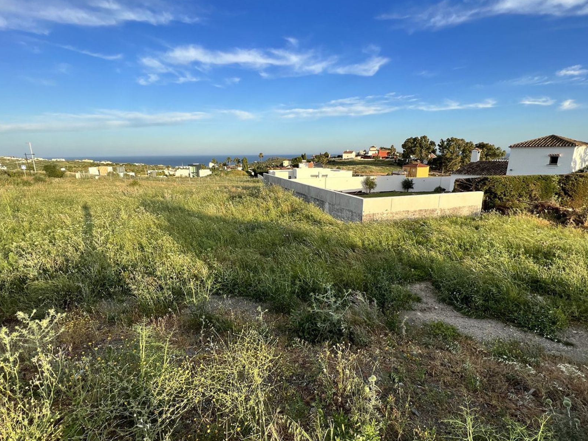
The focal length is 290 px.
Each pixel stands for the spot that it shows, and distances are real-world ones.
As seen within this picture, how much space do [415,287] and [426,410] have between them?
2858mm

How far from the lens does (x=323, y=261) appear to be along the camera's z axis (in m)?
5.36

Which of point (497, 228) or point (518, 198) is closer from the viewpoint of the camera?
point (497, 228)

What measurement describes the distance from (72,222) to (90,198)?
14.4 ft

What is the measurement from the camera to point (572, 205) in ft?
39.3

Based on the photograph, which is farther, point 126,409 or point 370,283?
point 370,283

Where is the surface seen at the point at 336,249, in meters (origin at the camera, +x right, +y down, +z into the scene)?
(0.88, 0.62, 6.03)

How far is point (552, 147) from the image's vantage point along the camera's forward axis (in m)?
21.1

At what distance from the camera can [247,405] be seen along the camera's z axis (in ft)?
6.45

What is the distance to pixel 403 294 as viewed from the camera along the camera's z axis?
4.27 metres

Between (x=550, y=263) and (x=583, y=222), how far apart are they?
6.16m

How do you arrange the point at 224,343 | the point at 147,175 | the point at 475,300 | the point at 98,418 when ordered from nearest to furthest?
1. the point at 98,418
2. the point at 224,343
3. the point at 475,300
4. the point at 147,175

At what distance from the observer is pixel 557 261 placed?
17.3 ft

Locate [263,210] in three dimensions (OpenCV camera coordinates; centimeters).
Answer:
(-106, -33, 990)

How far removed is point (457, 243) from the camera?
21.6 feet

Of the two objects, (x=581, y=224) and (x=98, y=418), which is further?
(x=581, y=224)

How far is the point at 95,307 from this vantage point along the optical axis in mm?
3723

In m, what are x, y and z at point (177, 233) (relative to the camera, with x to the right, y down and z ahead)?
(-2.73, 0.31, 6.69)

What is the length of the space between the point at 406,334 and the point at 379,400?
1.50 m

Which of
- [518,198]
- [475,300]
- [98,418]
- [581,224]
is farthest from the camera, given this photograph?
[518,198]

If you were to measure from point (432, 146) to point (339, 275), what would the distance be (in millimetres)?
52970

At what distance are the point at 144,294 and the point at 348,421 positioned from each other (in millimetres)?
3070

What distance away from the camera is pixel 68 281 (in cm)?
405
